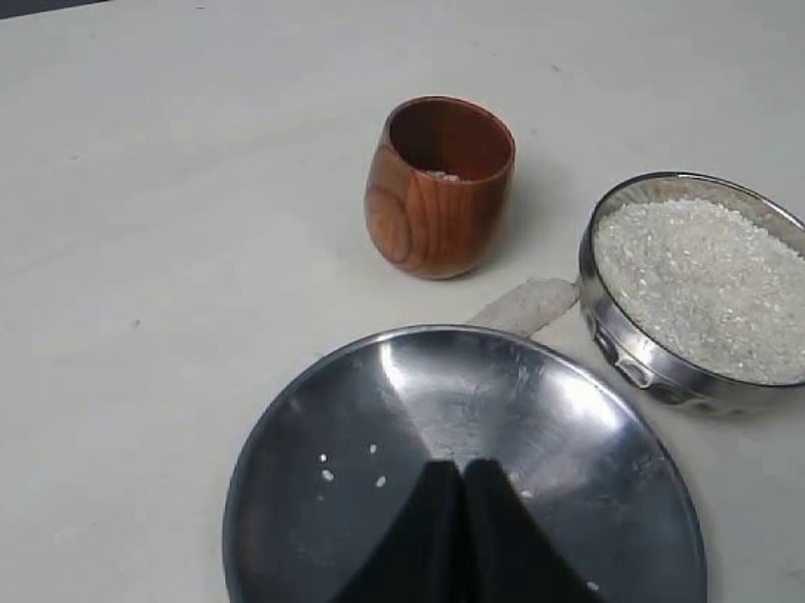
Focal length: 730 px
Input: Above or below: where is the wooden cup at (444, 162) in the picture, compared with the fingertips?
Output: above
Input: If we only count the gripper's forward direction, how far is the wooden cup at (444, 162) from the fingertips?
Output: about 31.5 centimeters
